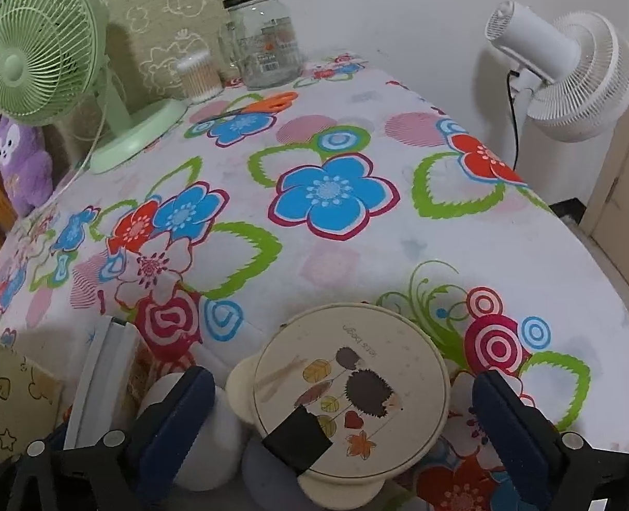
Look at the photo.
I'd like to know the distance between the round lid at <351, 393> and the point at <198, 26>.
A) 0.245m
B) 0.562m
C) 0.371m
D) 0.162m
B
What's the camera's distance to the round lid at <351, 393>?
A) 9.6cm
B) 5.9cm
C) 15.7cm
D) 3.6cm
A
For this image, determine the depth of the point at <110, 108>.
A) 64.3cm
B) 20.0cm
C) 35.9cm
C
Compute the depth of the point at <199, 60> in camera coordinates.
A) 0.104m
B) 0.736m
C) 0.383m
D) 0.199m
C
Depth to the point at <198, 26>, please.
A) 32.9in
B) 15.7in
B
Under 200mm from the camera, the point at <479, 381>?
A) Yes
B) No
A
